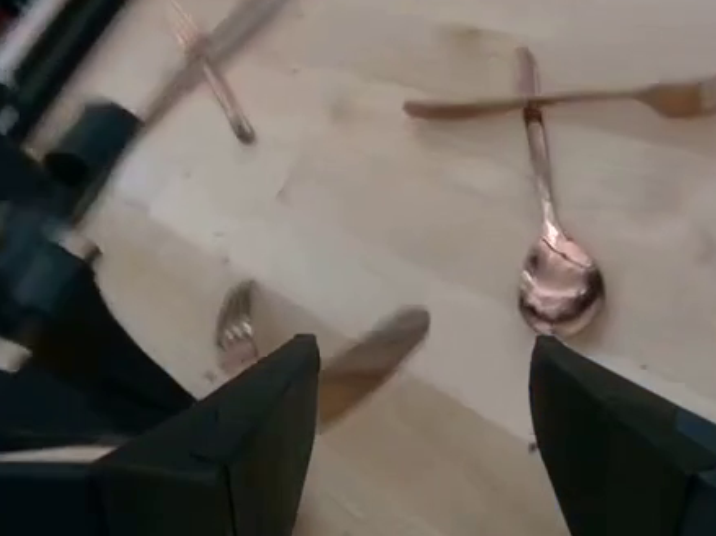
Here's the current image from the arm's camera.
Q: Estimate the distance from the camera to the spot at (517, 188). (in cm) Return JSON.
A: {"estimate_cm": 25.1}
Q: Need depth of the fork at pixel (698, 90) from the camera. (in cm) Return JSON.
A: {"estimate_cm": 22.9}
Q: Could you estimate how far the spoon at pixel (555, 285) is from the camera (cm)? Return JSON.
A: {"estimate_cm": 22.5}
Q: The fork at pixel (698, 90) is how far from the spoon at pixel (555, 285) (cm)? Return JSON.
A: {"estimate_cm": 11.0}
Q: Checking: how far is the spot at (627, 442) from my camera right now (cm)? Return JSON.
A: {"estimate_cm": 7.0}
Q: Tell me: the spot at (667, 188) or the spot at (57, 0), which is nearer the camera? Return JSON.
A: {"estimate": "spot at (667, 188)"}
Q: Could you estimate how far the spot at (188, 230) is from the camera (cm)? Return JSON.
A: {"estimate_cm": 34.3}
Q: Depth estimate for the spot at (477, 248), please. (in cm) Return JSON.
A: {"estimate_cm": 24.9}
